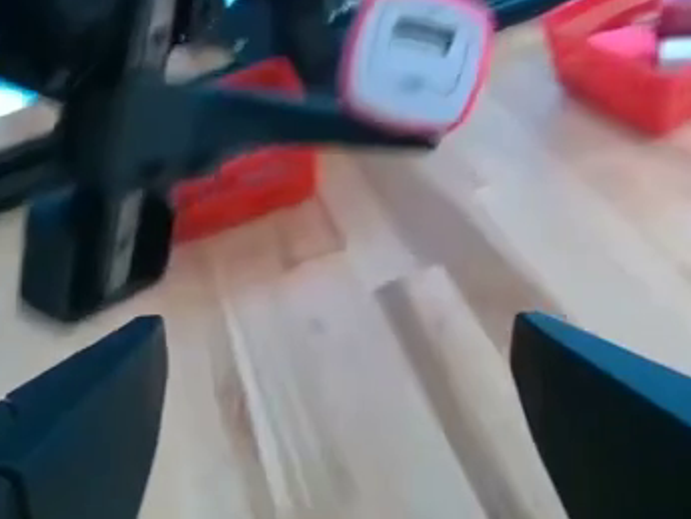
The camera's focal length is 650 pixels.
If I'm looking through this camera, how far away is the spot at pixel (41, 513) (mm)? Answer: About 62 millimeters
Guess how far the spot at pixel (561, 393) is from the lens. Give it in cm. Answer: About 9.5 centimeters
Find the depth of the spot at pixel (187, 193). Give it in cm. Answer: About 42.0 centimeters
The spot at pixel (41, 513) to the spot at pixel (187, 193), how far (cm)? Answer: About 37.2 centimeters
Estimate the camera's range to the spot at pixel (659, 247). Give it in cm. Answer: About 37.4 centimeters
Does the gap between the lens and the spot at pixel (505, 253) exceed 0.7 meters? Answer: Nope
